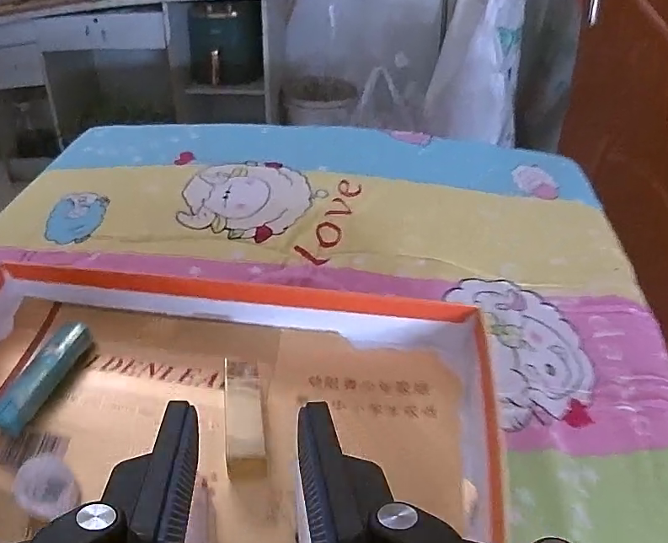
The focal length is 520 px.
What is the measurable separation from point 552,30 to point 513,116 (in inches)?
13.22

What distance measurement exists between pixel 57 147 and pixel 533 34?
181.2 cm

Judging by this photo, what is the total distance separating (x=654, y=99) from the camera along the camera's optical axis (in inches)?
25.57

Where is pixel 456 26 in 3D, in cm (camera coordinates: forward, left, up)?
(144.0, -39.8, 74.0)

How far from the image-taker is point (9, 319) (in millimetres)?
288

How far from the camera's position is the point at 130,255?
352mm

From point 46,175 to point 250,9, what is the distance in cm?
132.3

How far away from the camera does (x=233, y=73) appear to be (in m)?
1.67

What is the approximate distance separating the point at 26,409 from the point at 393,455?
18.7 cm

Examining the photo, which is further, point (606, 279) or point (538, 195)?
point (538, 195)

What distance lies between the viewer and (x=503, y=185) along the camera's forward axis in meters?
0.46

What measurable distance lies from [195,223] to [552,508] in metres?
0.31

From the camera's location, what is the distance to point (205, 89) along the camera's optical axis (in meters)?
1.67

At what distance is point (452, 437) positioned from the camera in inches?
9.79

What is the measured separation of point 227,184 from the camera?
0.43 metres

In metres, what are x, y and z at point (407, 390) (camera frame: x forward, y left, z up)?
(0.270, -0.040, -0.063)

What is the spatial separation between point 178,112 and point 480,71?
3.377 ft

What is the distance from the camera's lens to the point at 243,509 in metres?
0.21

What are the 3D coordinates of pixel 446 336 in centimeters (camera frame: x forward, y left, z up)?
(28.6, -6.4, -3.6)

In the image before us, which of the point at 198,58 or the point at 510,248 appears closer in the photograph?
the point at 510,248

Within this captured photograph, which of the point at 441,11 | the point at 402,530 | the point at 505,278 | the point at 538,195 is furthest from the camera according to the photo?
the point at 441,11

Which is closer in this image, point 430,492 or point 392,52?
point 430,492

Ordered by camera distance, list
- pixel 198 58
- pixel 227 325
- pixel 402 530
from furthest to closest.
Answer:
pixel 198 58
pixel 227 325
pixel 402 530
